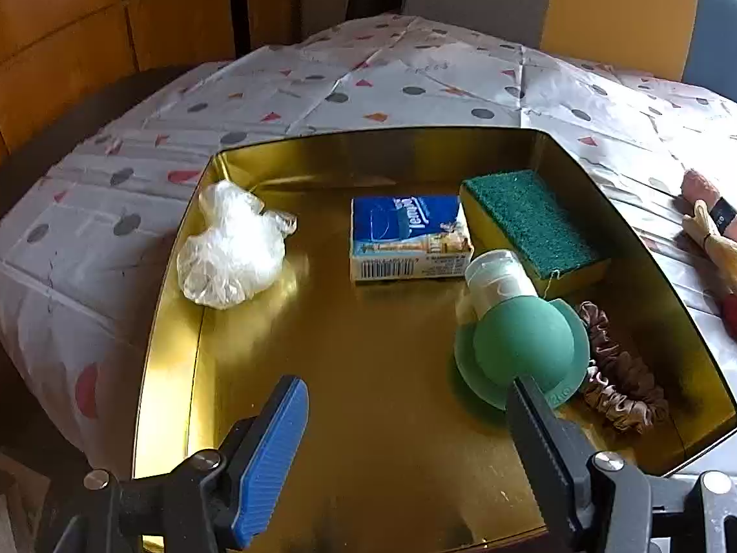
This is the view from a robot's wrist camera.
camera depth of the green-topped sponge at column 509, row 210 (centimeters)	25.6
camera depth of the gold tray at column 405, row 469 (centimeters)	17.3
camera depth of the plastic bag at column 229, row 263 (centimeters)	21.2
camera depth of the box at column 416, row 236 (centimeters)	23.7
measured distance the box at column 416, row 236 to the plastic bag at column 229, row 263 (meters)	0.111
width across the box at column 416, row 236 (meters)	0.072
